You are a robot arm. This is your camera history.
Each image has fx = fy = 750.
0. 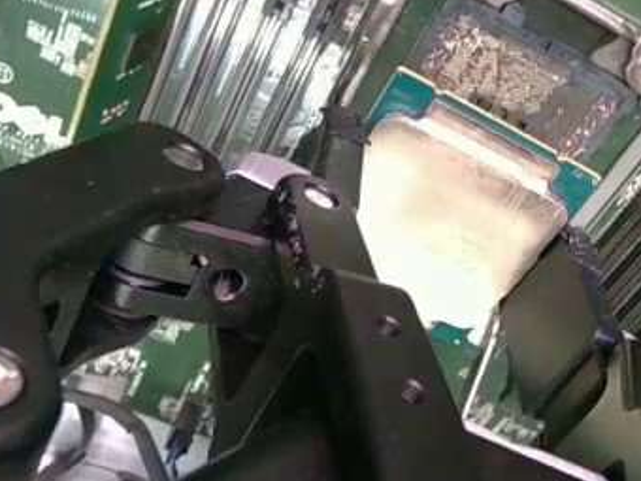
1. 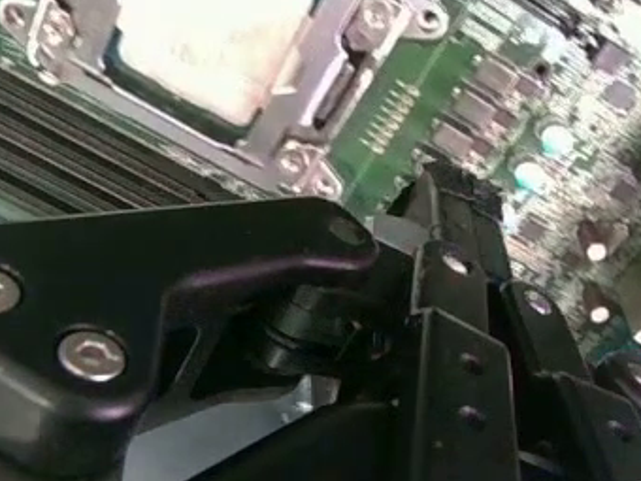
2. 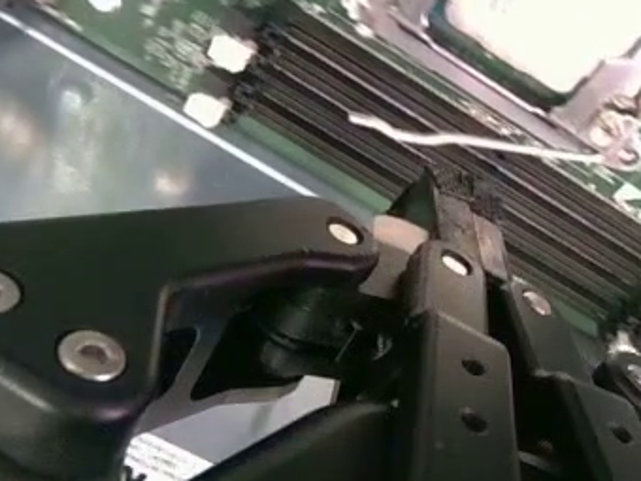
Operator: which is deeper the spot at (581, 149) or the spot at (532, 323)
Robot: spot at (581, 149)
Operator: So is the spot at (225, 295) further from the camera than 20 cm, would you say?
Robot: no
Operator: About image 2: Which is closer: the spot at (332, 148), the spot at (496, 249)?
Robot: spot at (496, 249)
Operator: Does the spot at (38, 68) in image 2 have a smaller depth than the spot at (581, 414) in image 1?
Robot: no
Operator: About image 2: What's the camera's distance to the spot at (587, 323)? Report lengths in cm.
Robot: 23.7
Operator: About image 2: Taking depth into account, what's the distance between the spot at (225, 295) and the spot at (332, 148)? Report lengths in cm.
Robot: 13.6
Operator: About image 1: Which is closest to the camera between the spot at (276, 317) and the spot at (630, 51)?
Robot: spot at (276, 317)
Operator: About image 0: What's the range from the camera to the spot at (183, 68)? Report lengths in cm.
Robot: 17.9
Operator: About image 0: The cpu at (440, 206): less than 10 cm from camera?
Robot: no
